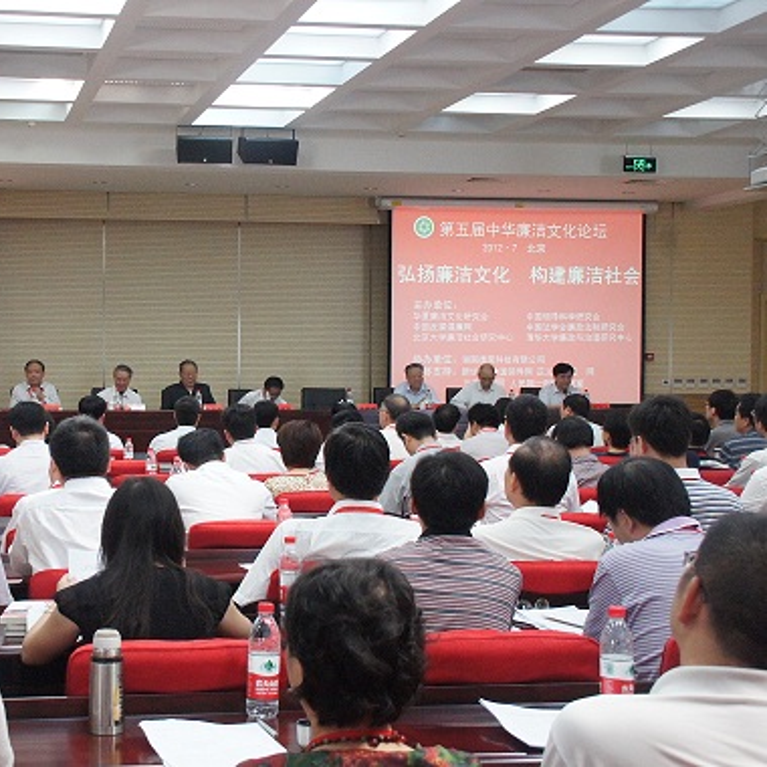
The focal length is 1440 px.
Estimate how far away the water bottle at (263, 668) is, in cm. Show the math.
Edges: (266, 601), (262, 721)
True size ≈ 24.5 cm
Size in pixels = sqrt((266 - 262)^2 + (721 - 601)^2) = 120 px
Depth = focal length * true size / size in pixels = 1440 * 24.5 / 120 = 294.0 cm
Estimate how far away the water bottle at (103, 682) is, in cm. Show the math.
Edges: (106, 628), (105, 736)
True size ≈ 20.7 cm
Size in pixels = sqrt((106 - 105)^2 + (736 - 628)^2) = 108 px
Depth = focal length * true size / size in pixels = 1440 * 20.7 / 108 = 276.0 cm
